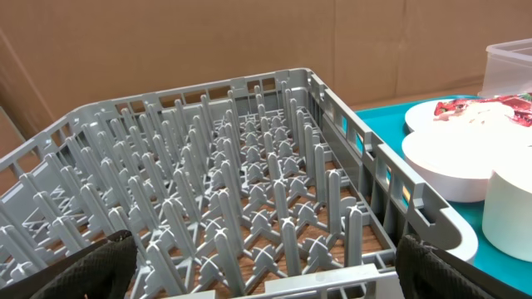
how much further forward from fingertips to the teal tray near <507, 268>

10 cm ahead.

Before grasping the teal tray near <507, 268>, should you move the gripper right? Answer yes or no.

yes

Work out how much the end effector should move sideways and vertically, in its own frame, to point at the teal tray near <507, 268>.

The gripper should go 22 cm right and 13 cm down.

